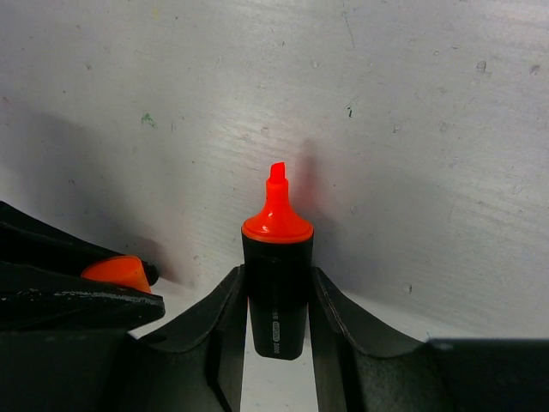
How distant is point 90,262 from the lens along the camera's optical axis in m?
0.16

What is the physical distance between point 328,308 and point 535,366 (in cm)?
6.4

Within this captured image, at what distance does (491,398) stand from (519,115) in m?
0.10

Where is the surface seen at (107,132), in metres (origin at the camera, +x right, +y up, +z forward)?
(-0.080, 0.036, 0.154)

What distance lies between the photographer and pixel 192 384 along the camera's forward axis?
6.0cm

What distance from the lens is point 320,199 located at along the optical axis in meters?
0.13

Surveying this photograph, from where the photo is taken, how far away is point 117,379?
0.115 feet

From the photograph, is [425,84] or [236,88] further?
[236,88]

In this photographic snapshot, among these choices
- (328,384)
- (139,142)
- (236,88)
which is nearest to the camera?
(328,384)

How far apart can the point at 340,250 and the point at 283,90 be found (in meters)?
0.07

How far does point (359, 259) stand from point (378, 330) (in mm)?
63

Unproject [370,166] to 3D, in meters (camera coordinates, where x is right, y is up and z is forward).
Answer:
(0.032, 0.016, 0.122)

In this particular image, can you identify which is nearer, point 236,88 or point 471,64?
point 471,64

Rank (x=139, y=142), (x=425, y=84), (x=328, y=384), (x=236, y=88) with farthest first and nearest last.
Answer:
1. (x=139, y=142)
2. (x=236, y=88)
3. (x=425, y=84)
4. (x=328, y=384)

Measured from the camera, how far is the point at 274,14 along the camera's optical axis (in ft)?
0.36

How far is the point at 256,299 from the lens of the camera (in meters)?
0.14

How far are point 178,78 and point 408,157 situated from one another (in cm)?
9.2

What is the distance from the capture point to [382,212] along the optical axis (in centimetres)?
12.7

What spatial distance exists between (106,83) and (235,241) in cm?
8.8

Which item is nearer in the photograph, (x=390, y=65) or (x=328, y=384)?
(x=328, y=384)

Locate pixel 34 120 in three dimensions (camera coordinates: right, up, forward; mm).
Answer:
(-122, 45, 165)

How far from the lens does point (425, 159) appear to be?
0.12 meters

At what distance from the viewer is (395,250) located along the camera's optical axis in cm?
13.2
